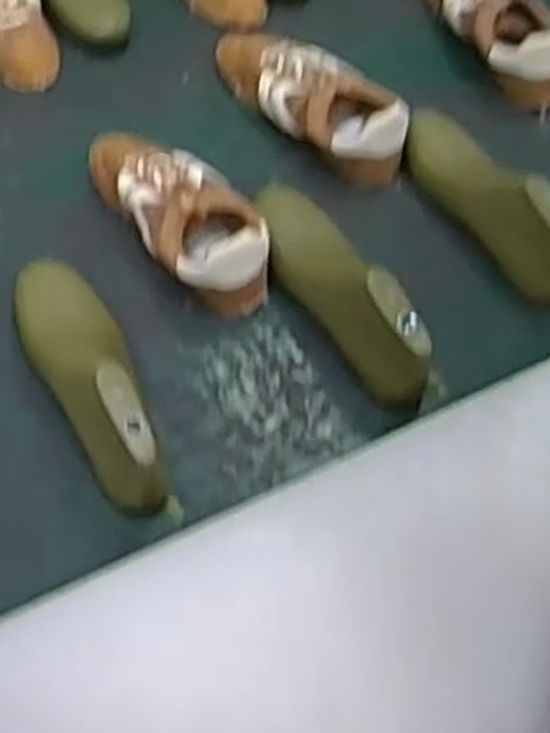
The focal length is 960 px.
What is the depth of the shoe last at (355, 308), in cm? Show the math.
Edges: (263, 187), (425, 388)
True size across the line of sight ≈ 23.2 cm
Apparent size = √((425 - 263)² + (388 - 187)²) = 258 px
Distance from the camera = focal length × true size / apparent size = 960 × 23.2 / 258 = 86.3 cm
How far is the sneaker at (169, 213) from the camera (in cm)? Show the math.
Edges: (99, 134), (265, 300)
True size across the line of sight ≈ 22.5 cm
Apparent size = √((265 - 99)² + (300 - 134)²) = 235 px
Distance from the camera = focal length × true size / apparent size = 960 × 22.5 / 235 = 91.9 cm
